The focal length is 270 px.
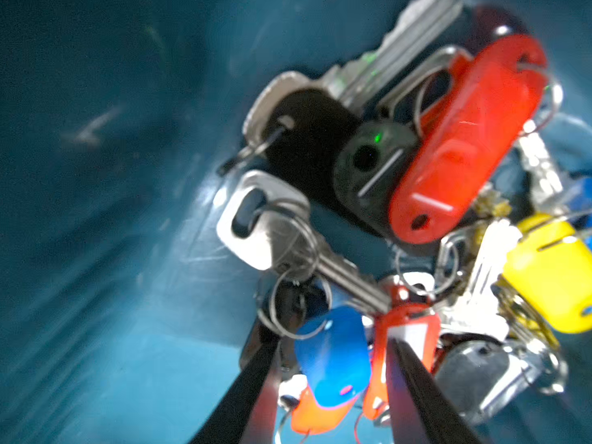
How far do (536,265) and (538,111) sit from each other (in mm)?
40

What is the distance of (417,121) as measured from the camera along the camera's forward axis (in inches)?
2.37

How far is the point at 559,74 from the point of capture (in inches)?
2.24

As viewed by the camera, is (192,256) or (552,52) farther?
(192,256)

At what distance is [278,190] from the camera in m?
0.070

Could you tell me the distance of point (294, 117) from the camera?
64mm

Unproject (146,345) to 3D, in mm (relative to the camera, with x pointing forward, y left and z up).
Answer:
(102, 50, -39)

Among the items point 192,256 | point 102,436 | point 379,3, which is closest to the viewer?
point 379,3

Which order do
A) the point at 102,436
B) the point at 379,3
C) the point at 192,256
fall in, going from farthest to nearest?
the point at 102,436 → the point at 192,256 → the point at 379,3

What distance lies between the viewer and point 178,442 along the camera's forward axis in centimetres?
12.8

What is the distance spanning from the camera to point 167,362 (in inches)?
4.16

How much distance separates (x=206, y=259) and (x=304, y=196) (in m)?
0.035

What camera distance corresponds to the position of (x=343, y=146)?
0.214 feet

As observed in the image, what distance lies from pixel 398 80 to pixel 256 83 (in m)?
0.033

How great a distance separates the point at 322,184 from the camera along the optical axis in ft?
0.235

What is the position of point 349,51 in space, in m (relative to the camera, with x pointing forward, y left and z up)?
(0.057, -0.012, 0.035)

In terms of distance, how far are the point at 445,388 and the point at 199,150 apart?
104 millimetres

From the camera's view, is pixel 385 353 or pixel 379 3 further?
pixel 385 353

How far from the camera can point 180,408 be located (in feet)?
0.386

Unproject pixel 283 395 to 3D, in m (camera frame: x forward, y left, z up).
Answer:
(0.094, 0.003, -0.053)

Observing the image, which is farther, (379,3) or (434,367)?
(434,367)

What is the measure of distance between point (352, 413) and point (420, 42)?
0.131 m

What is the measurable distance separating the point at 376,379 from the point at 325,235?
49mm
